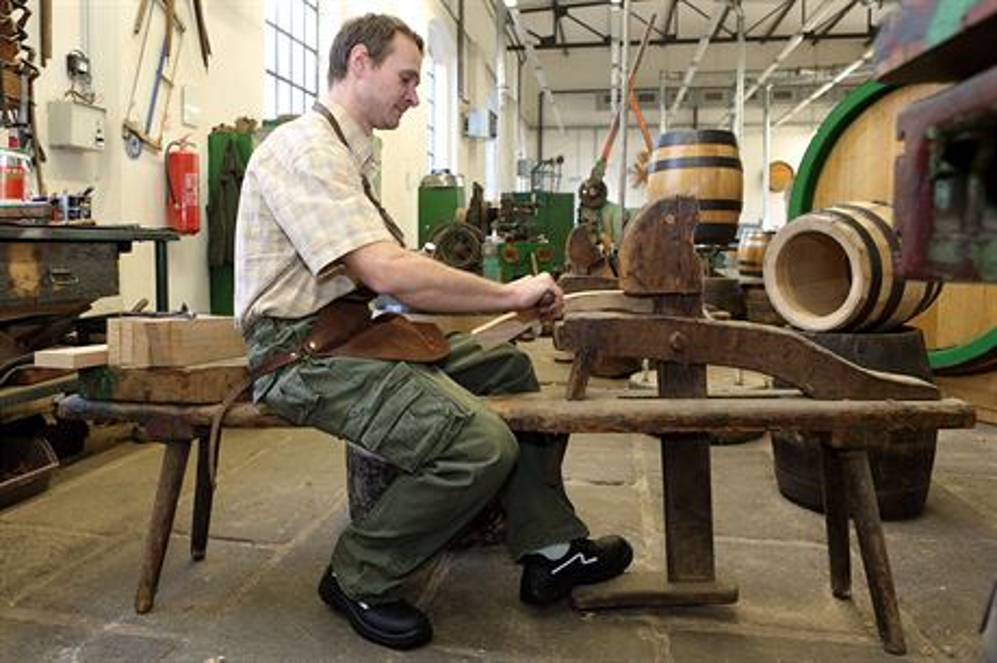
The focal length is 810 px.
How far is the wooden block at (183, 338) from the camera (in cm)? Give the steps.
Endpoints: (106, 343), (242, 340)
Physical span ~ 32.4 cm
Span in pixels = sqrt((242 - 106)**2 + (343 - 340)**2) = 136 px
Depth = focal length * physical span / span in pixels = 810 * 32.4 / 136 = 193.0 cm
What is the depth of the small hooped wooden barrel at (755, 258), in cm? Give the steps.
Endpoints: (760, 229), (745, 281)
Physical span ~ 35.8 cm
Span in pixels = sqrt((760 - 745)**2 + (281 - 229)**2) = 54 px
Depth = focal length * physical span / span in pixels = 810 * 35.8 / 54 = 537.0 cm
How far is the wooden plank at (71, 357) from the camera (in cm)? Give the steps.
Endpoints: (33, 361), (108, 355)
Physical span ~ 17.5 cm
Span in pixels = sqrt((108 - 33)**2 + (361 - 355)**2) = 75 px
Depth = focal length * physical span / span in pixels = 810 * 17.5 / 75 = 189.0 cm
